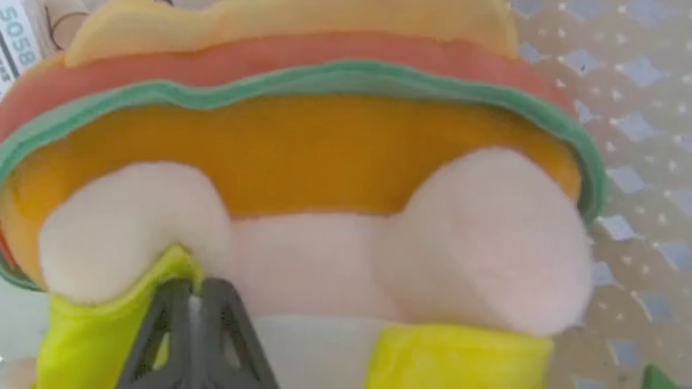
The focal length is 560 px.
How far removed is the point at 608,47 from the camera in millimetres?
155

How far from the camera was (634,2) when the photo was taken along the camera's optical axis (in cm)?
14.6

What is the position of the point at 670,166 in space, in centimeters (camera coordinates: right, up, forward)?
(7.3, 0.6, 14.9)

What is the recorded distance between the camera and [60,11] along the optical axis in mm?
155

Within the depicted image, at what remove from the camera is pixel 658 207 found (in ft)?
0.501

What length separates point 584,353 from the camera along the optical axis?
0.525ft

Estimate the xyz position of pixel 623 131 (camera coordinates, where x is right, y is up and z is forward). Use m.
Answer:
(0.065, 0.015, 0.157)

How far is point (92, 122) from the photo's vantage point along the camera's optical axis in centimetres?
10.0

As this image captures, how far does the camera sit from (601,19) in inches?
6.08

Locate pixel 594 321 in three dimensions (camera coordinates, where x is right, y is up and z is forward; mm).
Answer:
(64, -34, 163)

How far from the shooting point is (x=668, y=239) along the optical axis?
151mm

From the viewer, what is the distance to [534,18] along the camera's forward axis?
0.556ft
